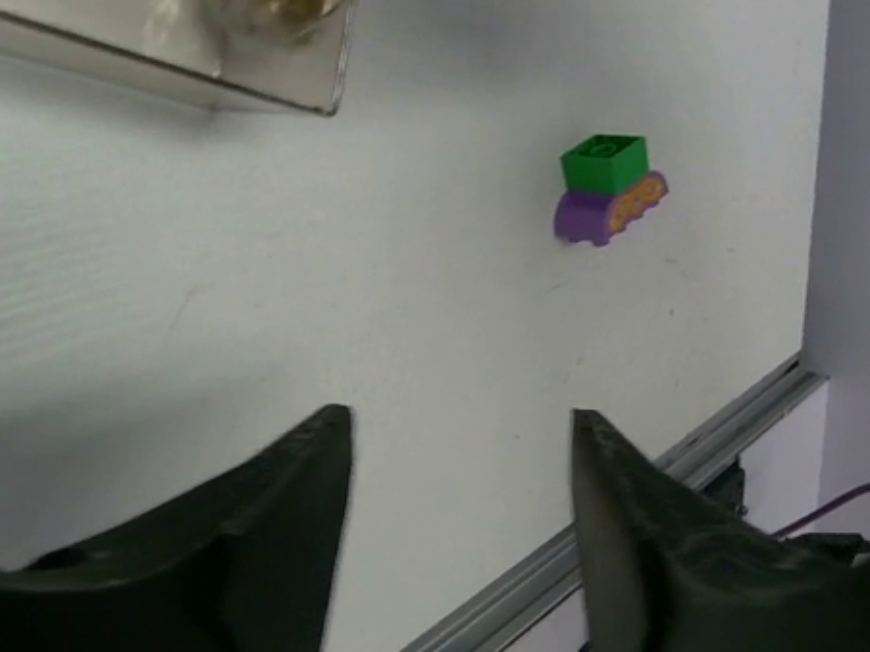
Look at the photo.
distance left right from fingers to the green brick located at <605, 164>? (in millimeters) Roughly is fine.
63 millimeters right
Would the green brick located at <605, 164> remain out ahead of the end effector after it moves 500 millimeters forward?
no
